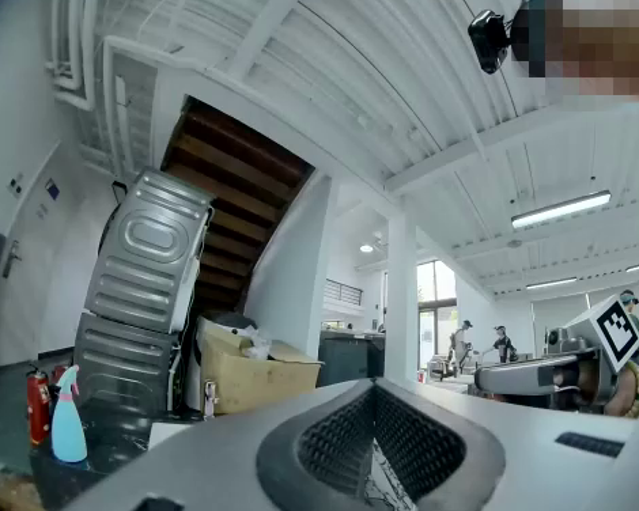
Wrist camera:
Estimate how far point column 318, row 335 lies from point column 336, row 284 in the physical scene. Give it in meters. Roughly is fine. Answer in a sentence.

As the crow flies, point column 336, row 284 to point column 318, row 335 is 2.5 meters.

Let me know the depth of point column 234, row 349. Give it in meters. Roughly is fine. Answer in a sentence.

The camera depth at point column 234, row 349 is 1.0 meters.

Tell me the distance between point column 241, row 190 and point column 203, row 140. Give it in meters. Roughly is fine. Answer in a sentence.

The Euclidean distance from point column 241, row 190 to point column 203, row 140 measures 0.6 meters.

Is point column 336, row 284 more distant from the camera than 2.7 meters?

Yes.

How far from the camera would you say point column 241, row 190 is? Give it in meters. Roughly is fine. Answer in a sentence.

Along the camera's viewing axis, point column 241, row 190 is 2.1 meters out.

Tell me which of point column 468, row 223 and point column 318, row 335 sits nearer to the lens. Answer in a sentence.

Comparing point column 468, row 223 and point column 318, row 335, the smaller distance from the camera belongs to point column 318, row 335.

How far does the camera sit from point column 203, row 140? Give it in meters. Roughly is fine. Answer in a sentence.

The distance from the camera to point column 203, row 140 is 1.7 meters.

